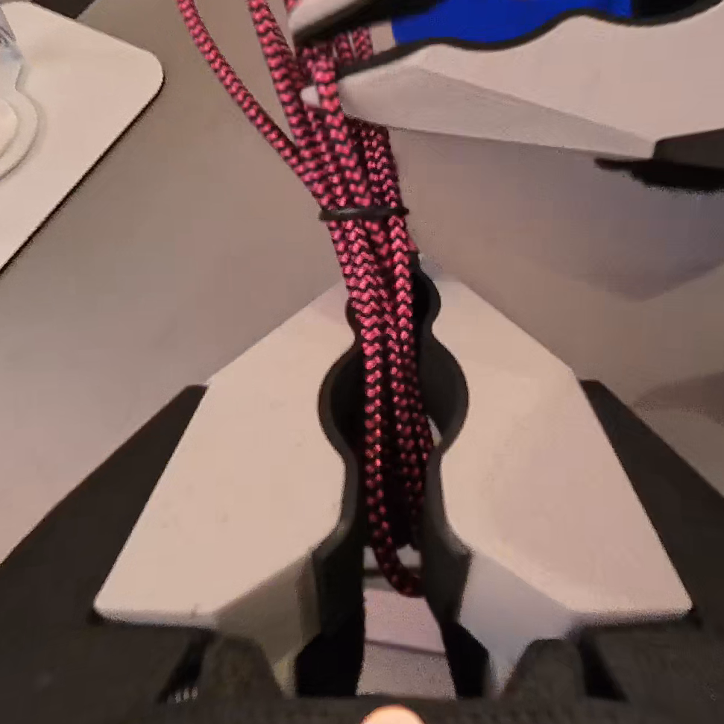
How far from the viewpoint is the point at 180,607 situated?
0.067 metres

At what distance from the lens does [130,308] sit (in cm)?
35.0

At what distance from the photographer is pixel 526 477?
78mm

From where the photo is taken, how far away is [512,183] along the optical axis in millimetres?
346

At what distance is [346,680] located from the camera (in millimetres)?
267

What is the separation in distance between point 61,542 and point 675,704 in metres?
0.068

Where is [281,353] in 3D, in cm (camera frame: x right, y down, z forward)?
(-1.3, -0.2, 10.3)

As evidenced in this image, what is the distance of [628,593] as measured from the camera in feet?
0.212

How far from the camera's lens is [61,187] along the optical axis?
382 mm

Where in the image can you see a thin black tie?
(362,212)

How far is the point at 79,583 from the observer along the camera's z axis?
6.9 cm

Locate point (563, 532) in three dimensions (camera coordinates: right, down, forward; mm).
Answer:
(24, 20, 71)

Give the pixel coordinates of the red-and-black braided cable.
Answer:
[347, 158]
